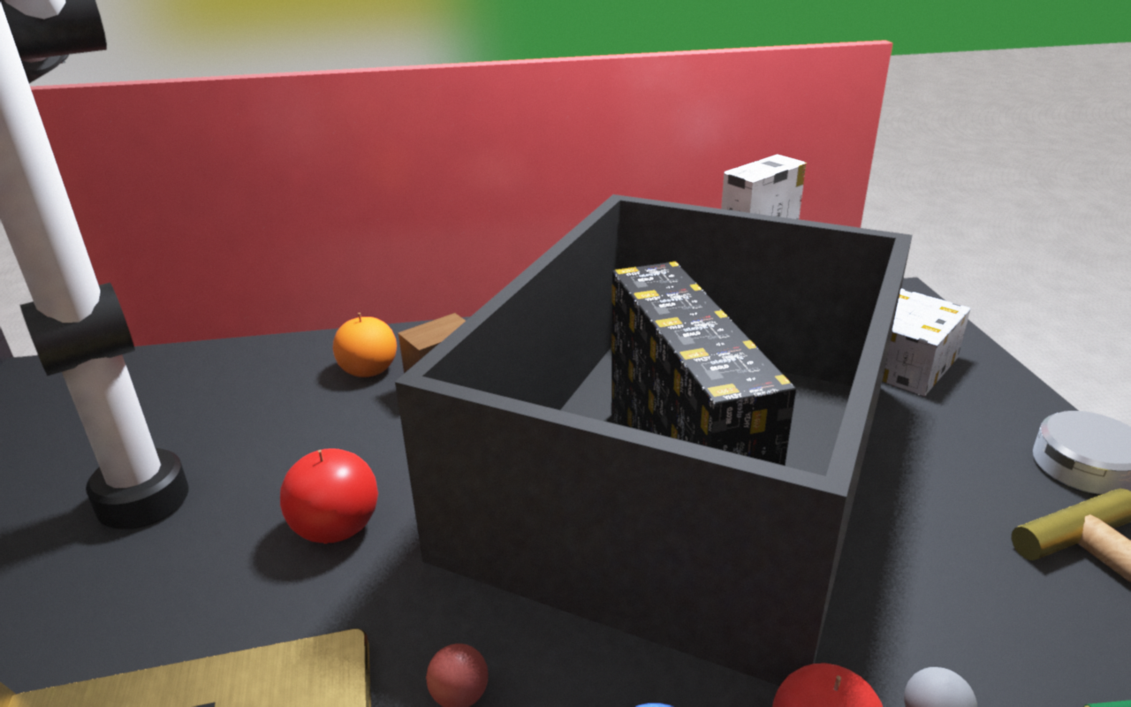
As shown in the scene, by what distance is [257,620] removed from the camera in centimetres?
60.1

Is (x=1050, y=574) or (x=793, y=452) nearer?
(x=1050, y=574)

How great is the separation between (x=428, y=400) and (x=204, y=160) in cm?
67.0

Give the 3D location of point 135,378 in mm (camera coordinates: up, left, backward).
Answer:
(-28, 471, -895)

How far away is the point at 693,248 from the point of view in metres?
0.85

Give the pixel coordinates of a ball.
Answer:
(457, 676)

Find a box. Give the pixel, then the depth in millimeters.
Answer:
(693,368), 585 millimeters

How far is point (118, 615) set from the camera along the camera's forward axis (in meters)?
0.61

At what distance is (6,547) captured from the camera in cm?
67.3

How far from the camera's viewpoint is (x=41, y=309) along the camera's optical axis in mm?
595

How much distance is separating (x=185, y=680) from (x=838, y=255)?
64.9cm

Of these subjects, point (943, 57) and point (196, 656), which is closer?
point (196, 656)

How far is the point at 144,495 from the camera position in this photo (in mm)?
676

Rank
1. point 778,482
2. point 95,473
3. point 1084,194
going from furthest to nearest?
1. point 1084,194
2. point 95,473
3. point 778,482

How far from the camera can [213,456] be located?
30.40 inches

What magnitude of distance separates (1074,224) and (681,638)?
9.261 ft

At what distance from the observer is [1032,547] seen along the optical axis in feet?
2.06

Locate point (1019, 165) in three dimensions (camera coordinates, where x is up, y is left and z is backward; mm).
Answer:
(759, -1833, -3299)

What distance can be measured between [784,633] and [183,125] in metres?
0.92
